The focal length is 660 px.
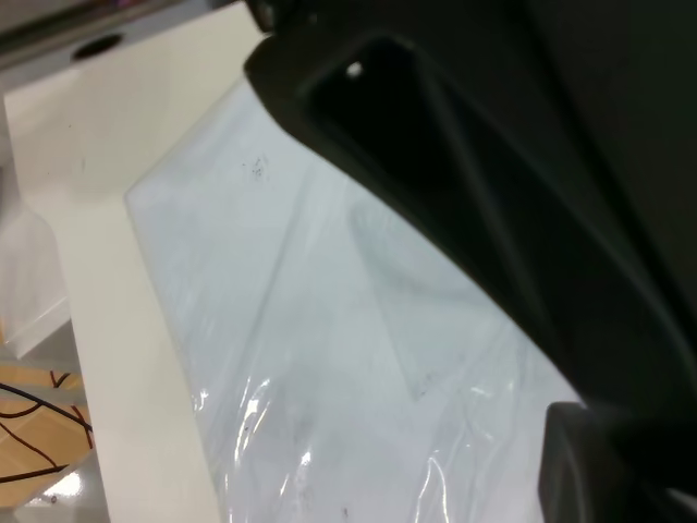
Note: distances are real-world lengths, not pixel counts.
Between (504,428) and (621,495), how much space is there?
5.63 inches

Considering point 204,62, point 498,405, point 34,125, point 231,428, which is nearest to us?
point 498,405

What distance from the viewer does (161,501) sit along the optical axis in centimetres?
31.6

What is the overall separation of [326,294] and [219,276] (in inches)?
2.65

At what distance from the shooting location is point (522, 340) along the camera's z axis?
236 mm

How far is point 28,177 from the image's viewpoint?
44.7 centimetres

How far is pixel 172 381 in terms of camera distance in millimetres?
330

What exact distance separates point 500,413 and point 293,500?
0.097m

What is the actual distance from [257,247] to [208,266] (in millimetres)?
32

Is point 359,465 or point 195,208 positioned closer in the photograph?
point 359,465

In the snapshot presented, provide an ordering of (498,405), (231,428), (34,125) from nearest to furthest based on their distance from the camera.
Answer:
(498,405) < (231,428) < (34,125)

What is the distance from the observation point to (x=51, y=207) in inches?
16.67

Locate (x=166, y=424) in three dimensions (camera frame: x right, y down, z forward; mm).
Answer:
(-86, 77, 326)

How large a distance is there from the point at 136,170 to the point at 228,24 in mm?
97

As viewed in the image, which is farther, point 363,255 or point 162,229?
point 162,229

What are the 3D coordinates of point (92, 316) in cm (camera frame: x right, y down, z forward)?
(-14.1, 2.8, 37.7)

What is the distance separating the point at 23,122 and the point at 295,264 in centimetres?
27.8

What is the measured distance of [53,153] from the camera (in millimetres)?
436

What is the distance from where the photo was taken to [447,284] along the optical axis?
10.14 inches

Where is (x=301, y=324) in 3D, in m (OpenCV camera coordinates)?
(-0.018, 0.025, 0.294)

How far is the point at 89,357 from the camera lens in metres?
0.370

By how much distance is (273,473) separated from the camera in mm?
284

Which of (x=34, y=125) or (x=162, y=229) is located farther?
(x=34, y=125)
